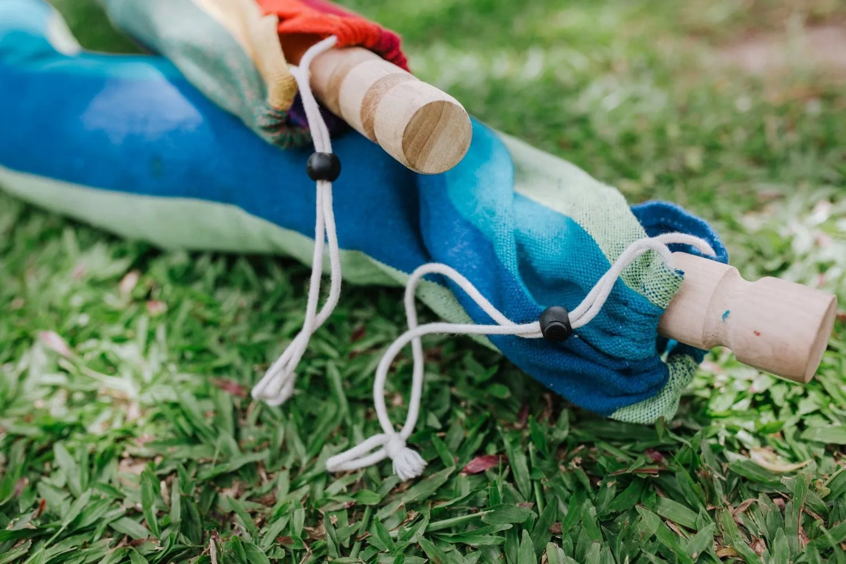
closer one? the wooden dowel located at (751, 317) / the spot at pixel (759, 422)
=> The wooden dowel located at (751, 317) is the nearer one.
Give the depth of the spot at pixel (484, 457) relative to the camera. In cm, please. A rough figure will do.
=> Maybe 42 cm.
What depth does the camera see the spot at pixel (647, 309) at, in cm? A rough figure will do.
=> The camera is 36 cm from the spot at pixel (647, 309).
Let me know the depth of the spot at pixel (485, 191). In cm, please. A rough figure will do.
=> That's 40 cm.
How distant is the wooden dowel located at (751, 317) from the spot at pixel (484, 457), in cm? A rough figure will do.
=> Just about 15 cm.
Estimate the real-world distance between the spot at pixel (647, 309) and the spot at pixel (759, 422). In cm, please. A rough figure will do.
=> Straight line: 11 cm.
